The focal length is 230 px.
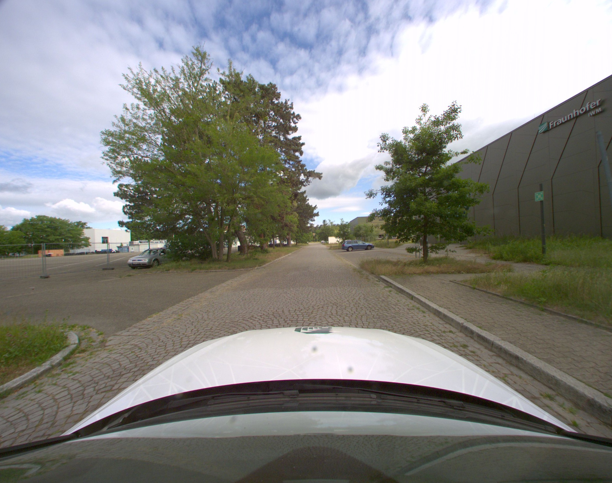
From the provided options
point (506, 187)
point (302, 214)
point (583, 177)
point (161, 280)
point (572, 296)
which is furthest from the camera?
point (302, 214)

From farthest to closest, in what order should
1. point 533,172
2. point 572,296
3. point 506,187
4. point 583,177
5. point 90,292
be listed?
point 506,187, point 533,172, point 583,177, point 90,292, point 572,296

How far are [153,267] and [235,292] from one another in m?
11.5

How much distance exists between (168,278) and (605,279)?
13934 mm

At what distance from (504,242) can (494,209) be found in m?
7.94

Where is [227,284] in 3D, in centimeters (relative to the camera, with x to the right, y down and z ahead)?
(-338, 177, 934)

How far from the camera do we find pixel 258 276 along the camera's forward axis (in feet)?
35.6

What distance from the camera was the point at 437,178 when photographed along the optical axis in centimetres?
972

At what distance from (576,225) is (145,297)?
24.5 meters

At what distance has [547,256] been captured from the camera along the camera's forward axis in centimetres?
1016

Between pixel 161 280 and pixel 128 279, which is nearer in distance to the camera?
pixel 161 280

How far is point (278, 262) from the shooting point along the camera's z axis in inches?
742

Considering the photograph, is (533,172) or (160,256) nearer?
(160,256)

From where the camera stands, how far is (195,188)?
13.5 m

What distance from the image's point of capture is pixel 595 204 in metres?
14.1

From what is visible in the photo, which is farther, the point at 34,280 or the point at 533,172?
the point at 533,172

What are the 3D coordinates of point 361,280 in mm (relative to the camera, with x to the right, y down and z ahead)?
(1951, 1489, 8662)

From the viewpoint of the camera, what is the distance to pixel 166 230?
77.7 ft

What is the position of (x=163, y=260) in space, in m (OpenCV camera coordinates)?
(-10.49, 1.43, 16.33)

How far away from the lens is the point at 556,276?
15.9 feet

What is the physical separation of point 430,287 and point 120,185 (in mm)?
20846

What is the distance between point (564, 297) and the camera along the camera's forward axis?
13.6 feet

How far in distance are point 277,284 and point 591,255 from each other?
12.2 m
